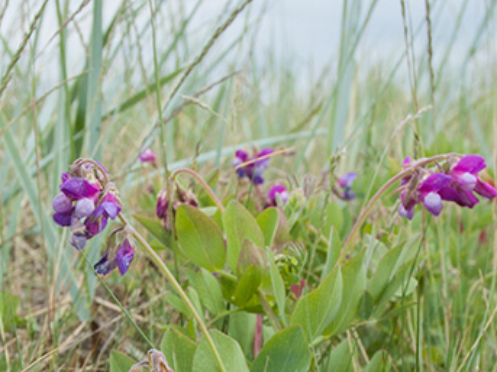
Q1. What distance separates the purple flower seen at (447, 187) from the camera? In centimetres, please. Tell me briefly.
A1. Roughly 43.2 cm from the viewpoint.

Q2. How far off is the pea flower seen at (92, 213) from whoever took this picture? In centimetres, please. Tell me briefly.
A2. Around 38.8 cm.

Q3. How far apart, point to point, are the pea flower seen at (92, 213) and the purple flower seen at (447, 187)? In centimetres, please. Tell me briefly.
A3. 11.8 cm or so.

